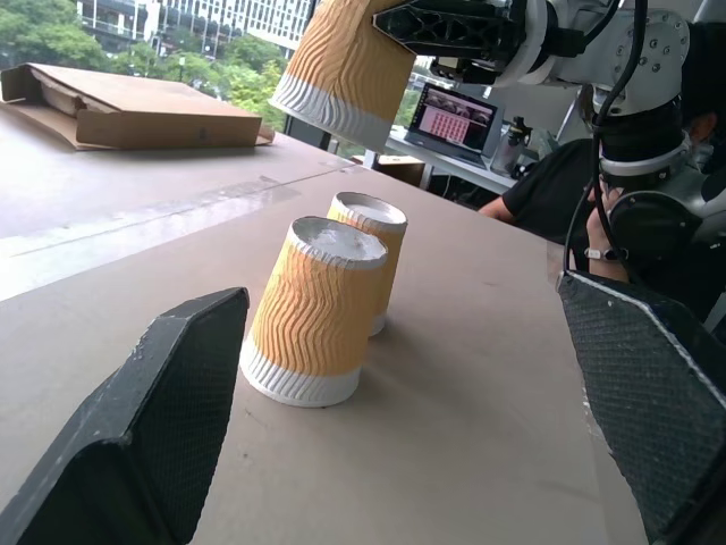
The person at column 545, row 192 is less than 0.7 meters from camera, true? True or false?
false
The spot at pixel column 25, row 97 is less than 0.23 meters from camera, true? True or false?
false
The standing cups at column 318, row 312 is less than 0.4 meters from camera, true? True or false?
true
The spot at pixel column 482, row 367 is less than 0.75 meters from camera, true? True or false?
true
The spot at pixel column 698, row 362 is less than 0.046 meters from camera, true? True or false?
false
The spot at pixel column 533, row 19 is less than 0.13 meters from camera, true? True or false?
false
